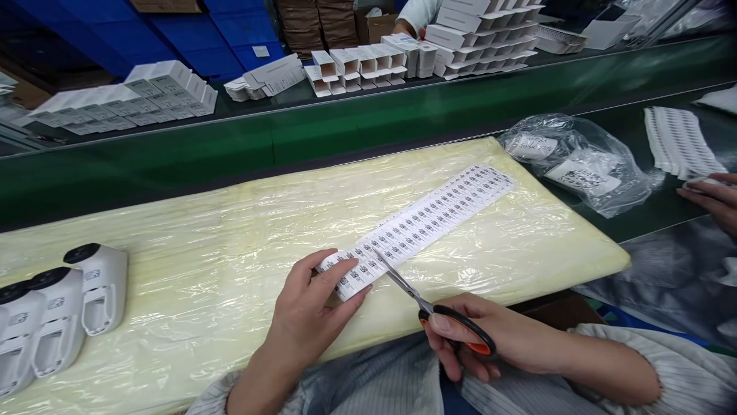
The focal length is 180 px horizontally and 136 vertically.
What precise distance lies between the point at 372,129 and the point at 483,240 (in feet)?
1.387

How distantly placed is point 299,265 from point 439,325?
0.493 feet

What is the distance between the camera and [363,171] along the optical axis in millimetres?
344

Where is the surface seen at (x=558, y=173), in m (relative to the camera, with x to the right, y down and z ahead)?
(0.335, -0.073, 0.325)

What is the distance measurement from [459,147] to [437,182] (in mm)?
130

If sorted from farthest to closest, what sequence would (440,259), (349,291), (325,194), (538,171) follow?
1. (538,171)
2. (325,194)
3. (440,259)
4. (349,291)

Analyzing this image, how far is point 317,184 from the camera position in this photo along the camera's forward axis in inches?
12.98

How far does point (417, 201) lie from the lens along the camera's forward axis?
30.4 centimetres

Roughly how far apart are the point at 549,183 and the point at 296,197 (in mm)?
479

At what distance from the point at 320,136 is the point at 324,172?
17.8 centimetres

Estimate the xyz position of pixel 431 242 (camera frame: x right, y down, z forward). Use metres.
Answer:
(0.081, 0.073, 0.257)

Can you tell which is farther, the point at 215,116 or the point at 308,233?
the point at 215,116

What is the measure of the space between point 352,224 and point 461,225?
0.567 ft

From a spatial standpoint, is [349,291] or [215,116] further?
[215,116]

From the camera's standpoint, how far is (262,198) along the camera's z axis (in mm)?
313

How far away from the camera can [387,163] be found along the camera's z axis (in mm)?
356

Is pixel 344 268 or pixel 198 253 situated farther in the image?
pixel 198 253

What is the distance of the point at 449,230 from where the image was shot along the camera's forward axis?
0.270 metres

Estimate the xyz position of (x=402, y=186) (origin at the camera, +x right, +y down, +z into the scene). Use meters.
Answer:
(0.051, -0.041, 0.321)

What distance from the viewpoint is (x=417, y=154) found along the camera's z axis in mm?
366

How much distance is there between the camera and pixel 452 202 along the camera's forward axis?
0.298 metres

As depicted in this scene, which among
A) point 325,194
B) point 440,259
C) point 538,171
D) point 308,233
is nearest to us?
point 440,259

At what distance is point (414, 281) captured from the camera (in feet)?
0.789
